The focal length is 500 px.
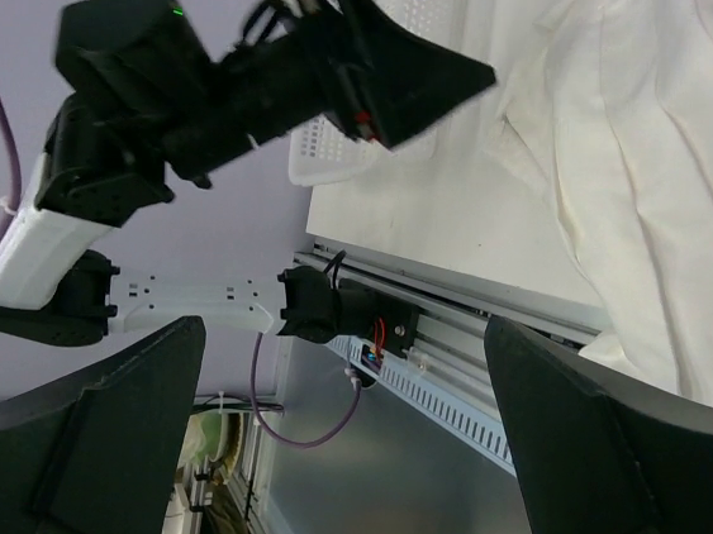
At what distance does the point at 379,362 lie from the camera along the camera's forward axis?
0.672m

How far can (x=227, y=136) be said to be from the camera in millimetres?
302

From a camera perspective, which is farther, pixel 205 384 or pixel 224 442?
pixel 224 442

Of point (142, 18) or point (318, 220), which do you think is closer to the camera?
point (142, 18)

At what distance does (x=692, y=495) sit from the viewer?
2.44 inches

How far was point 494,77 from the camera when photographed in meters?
0.305

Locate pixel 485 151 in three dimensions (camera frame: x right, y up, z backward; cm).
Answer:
(13.6, 12.2, -52.4)

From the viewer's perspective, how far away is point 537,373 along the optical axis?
0.112 meters

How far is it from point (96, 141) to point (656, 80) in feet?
1.136

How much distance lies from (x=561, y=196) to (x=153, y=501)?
0.342 metres

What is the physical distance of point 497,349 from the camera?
0.142 m

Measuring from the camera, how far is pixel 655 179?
30.9 centimetres

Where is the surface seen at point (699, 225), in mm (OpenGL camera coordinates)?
(203, 24, -294)

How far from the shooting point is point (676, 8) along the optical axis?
29.0cm

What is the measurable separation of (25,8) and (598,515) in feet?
2.905

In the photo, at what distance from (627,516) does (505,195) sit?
460 mm

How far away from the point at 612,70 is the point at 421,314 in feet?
1.149

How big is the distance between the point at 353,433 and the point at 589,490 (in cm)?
65.7

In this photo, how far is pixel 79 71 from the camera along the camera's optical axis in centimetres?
24.7

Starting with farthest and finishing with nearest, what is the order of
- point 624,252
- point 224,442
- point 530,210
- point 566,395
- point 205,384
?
point 224,442
point 205,384
point 530,210
point 624,252
point 566,395

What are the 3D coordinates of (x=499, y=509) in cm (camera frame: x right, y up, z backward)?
(13.6, -23.1, -47.3)

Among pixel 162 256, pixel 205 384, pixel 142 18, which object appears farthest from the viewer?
pixel 205 384

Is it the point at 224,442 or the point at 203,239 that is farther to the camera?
the point at 224,442
